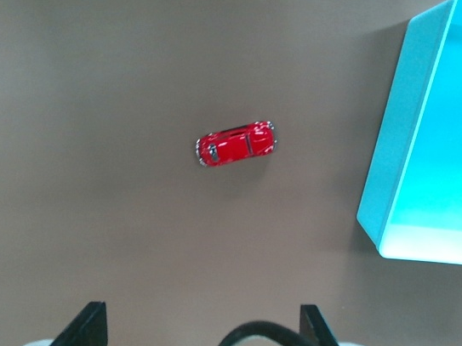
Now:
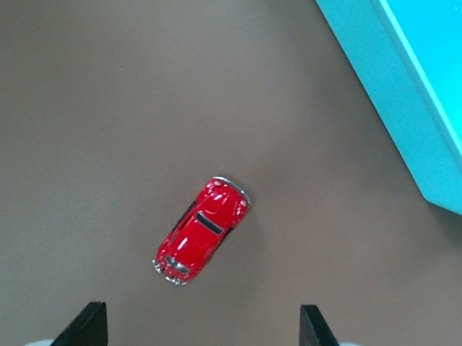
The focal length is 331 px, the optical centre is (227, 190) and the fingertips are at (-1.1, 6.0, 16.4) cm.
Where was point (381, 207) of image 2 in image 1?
[332, 206]
